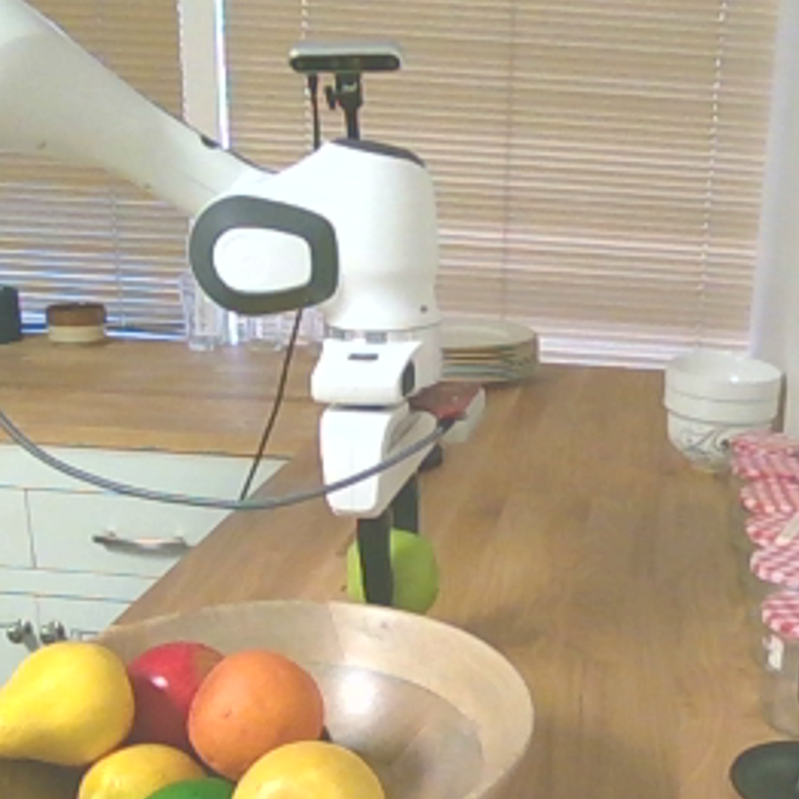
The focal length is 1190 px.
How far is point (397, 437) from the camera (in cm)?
89.2
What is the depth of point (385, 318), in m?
0.855
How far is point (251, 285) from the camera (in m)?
0.836
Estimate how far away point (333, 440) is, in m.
0.830
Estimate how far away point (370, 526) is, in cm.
89.3
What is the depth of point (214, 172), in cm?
93.5
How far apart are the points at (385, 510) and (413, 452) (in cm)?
6.5
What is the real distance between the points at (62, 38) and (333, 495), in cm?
37.4
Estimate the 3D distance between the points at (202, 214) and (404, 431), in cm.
21.1
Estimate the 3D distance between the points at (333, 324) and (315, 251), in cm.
6.0
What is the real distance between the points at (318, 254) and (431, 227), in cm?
8.5
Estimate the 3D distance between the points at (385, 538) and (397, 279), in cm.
19.4
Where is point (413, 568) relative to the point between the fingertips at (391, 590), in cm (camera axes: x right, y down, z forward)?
1.4, -1.6, 2.8
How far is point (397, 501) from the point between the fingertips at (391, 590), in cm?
7.3
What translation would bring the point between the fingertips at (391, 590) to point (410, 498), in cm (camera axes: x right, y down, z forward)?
1.4, -7.5, 0.9
